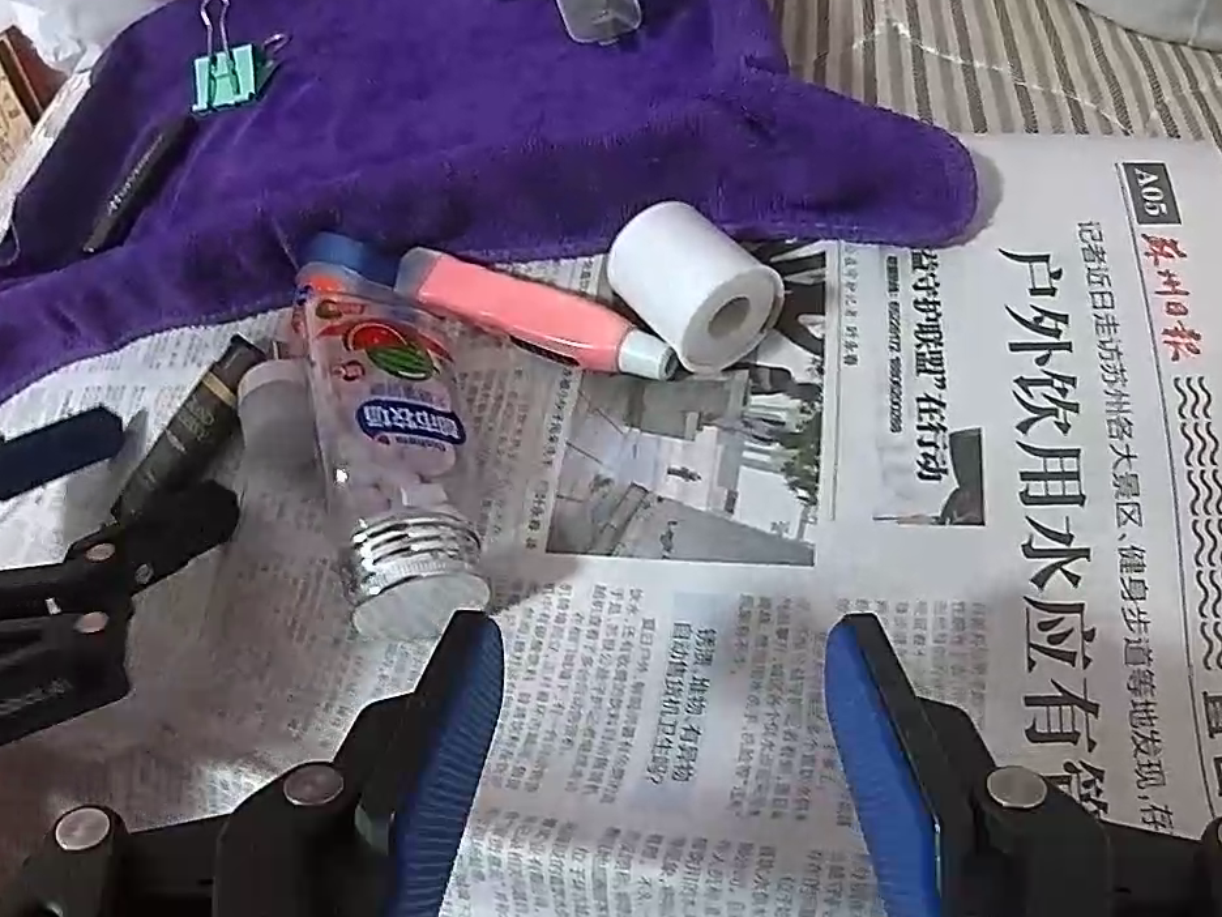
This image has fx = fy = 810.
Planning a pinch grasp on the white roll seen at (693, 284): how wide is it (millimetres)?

27 mm or so.

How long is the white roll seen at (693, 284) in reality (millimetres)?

It's 41 mm long.

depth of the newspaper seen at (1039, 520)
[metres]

About 0.155 m from the camera.

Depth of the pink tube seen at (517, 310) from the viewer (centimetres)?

19.9 cm or so.

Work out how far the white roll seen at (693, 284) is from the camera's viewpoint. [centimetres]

About 17.2 cm.

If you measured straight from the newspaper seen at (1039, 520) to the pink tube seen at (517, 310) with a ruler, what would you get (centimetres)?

Approximately 13.3 cm.

